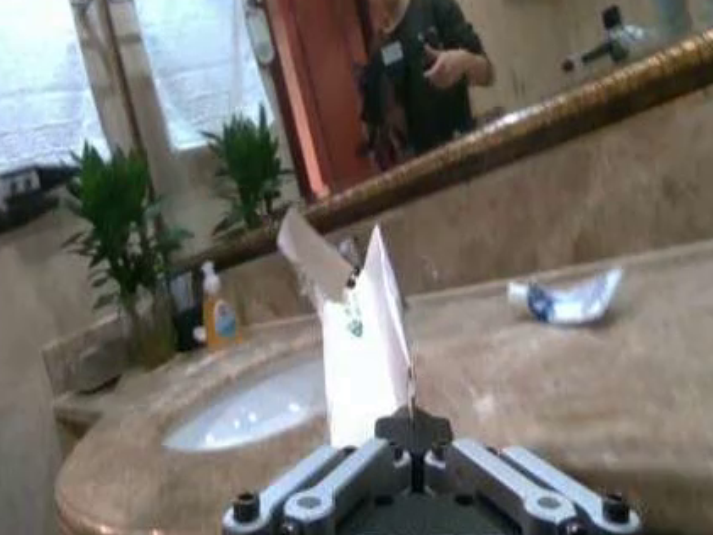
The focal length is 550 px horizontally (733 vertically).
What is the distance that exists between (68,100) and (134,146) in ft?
0.672

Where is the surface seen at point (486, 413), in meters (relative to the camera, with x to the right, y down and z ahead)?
(0.110, 0.092, 0.461)

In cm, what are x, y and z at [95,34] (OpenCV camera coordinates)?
(-80.3, -54.1, 172.6)

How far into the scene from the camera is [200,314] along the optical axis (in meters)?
1.506

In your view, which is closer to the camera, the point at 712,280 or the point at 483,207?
the point at 712,280

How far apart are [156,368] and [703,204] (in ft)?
4.142

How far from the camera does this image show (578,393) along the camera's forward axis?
1.406 feet

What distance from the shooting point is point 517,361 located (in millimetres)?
540

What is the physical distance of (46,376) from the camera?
160.0 cm

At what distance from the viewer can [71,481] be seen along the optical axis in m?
0.763

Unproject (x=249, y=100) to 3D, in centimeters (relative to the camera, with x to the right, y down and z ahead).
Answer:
(-38.6, -45.8, 202.6)

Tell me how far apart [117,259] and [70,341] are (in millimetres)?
271

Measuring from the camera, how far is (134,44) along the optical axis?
71.26 inches

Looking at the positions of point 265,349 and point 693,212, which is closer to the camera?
point 693,212

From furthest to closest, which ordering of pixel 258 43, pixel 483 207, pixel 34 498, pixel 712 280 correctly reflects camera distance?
1. pixel 258 43
2. pixel 34 498
3. pixel 483 207
4. pixel 712 280

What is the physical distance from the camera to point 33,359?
62.41 inches

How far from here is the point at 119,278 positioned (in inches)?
58.36

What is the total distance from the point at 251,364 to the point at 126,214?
0.591 meters

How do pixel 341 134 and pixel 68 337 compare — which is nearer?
pixel 68 337

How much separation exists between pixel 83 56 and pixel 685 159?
1.668 m

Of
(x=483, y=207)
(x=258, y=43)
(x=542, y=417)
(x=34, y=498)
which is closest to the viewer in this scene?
(x=542, y=417)

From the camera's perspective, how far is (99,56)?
1728 mm

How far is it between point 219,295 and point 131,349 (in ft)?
1.040
